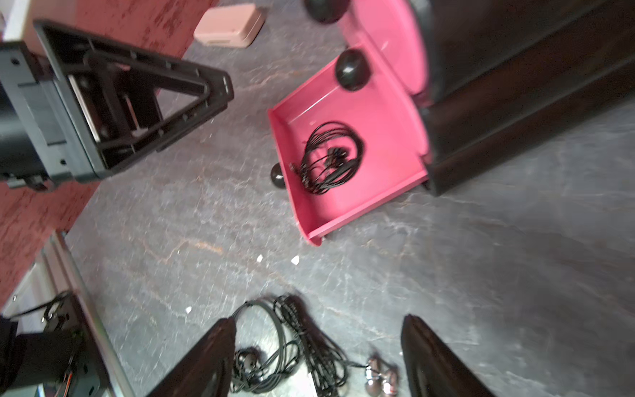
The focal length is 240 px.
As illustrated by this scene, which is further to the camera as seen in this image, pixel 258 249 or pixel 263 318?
pixel 258 249

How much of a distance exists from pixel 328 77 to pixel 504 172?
20.7 cm

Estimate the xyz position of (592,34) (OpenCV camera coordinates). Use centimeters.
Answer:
(12.7, -7.0, 11.1)

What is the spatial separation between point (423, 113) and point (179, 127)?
0.137 metres

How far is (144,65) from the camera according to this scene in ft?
0.412

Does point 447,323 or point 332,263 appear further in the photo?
point 332,263

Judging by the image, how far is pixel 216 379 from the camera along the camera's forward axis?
8.4 cm

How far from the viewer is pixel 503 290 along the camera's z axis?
0.615 ft

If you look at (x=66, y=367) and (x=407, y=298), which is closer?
(x=407, y=298)

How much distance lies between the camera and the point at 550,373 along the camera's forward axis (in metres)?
0.164

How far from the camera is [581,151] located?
0.638 ft

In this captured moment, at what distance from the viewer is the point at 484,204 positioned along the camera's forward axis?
21.1 centimetres

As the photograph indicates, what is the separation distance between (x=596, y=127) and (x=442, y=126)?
0.556ft

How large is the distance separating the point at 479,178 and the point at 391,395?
7.26 inches

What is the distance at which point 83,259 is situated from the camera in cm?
44.9

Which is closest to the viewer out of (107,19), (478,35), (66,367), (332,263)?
(478,35)

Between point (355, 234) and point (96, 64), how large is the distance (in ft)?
0.722

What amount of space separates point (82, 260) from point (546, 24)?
0.660 meters

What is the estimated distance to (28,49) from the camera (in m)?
0.111

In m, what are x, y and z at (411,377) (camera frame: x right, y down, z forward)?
(0.032, 0.057, 0.084)

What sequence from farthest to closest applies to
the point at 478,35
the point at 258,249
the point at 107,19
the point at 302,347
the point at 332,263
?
the point at 107,19 > the point at 258,249 > the point at 332,263 > the point at 302,347 > the point at 478,35

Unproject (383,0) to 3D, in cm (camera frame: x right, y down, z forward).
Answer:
(2.8, -7.7, 10.0)

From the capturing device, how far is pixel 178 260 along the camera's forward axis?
34.4cm
